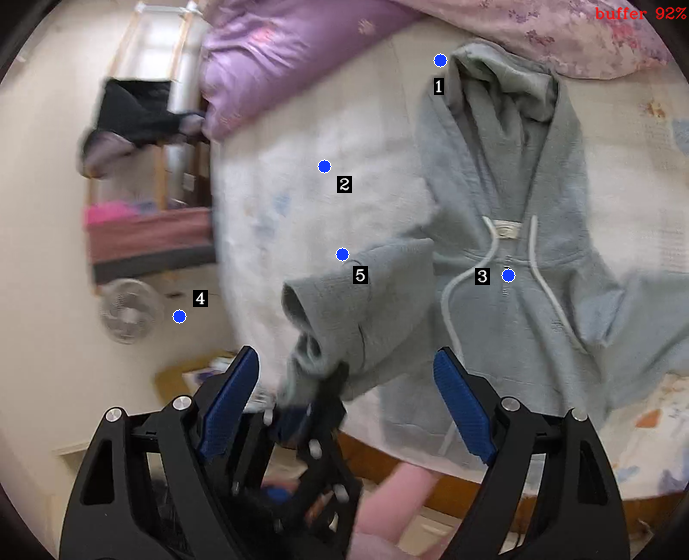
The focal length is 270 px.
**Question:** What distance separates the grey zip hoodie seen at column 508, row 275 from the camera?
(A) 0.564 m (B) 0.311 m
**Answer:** B

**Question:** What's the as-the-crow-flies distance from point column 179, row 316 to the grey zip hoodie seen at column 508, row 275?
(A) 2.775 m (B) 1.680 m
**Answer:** B

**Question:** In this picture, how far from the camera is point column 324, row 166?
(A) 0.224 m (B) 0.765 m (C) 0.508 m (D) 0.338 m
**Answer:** C

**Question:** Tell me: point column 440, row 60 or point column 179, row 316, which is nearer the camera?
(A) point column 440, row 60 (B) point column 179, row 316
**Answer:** A

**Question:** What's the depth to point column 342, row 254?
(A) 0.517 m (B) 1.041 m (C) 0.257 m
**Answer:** A

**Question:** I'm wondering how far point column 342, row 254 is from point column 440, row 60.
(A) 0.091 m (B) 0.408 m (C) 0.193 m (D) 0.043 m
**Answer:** B

